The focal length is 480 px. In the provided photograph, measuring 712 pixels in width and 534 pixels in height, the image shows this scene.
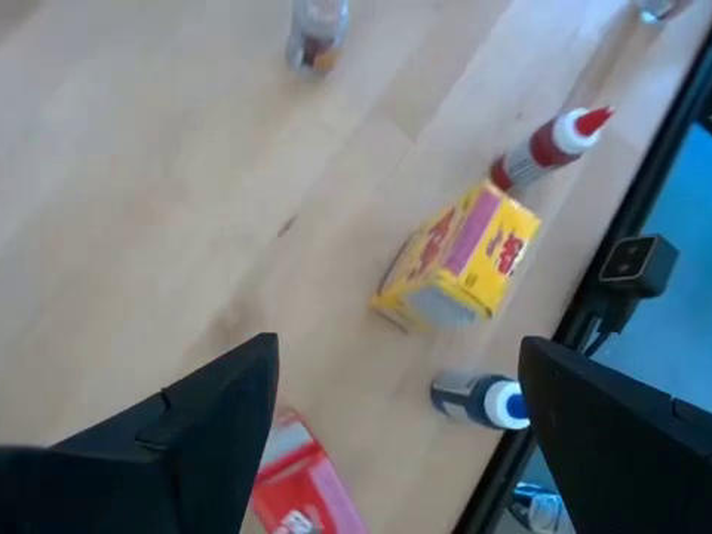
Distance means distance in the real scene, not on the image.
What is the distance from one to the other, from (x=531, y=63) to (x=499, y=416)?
33.1 cm

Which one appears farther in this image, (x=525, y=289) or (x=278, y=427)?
(x=525, y=289)

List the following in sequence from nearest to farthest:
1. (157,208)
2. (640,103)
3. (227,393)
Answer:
(227,393), (157,208), (640,103)

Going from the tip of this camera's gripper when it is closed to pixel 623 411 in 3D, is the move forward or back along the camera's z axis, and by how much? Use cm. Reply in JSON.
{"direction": "back", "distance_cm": 3.9}

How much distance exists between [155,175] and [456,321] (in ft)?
0.776

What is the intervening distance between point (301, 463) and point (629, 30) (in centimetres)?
51.5

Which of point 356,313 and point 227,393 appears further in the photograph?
point 356,313

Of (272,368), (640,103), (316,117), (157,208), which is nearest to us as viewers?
(272,368)

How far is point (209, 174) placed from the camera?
0.358 metres

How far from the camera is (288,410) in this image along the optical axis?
1.129ft

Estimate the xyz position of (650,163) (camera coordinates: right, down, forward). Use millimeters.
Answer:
(283, -99, 460)

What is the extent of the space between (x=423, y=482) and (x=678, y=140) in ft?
1.331

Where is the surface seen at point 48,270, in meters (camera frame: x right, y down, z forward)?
(-0.208, 0.003, 0.321)

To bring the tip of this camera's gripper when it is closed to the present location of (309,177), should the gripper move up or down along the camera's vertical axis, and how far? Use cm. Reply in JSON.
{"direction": "up", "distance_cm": 9.0}

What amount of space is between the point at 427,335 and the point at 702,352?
146.8cm

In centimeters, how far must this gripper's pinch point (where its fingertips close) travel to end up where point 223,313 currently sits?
25.7

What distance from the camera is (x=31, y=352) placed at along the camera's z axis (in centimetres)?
31.1

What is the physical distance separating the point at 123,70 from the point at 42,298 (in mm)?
176

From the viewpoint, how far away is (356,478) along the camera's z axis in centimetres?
34.8

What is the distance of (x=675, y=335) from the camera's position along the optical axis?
4.688ft

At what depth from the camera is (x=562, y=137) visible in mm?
330

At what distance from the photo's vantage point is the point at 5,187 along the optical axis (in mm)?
323

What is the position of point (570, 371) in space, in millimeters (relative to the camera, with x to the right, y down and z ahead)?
(38, 19, 86)

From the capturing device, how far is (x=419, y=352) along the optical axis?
375 mm

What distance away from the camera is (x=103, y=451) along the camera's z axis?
2.22 inches

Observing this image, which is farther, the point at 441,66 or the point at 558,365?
the point at 441,66

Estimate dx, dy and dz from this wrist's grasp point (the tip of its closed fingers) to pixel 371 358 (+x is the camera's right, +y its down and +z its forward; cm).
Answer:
(0.2, 4.9, 25.6)
